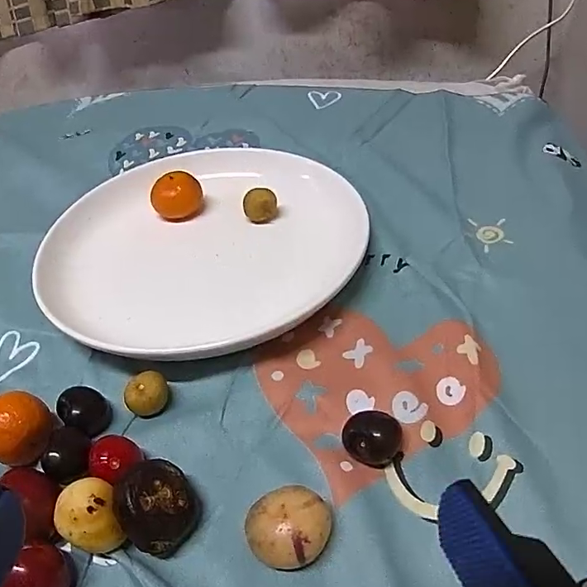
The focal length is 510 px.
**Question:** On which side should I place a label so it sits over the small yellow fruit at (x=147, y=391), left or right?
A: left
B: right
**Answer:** A

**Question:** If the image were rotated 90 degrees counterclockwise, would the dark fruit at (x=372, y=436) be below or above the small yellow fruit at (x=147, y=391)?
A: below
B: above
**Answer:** B

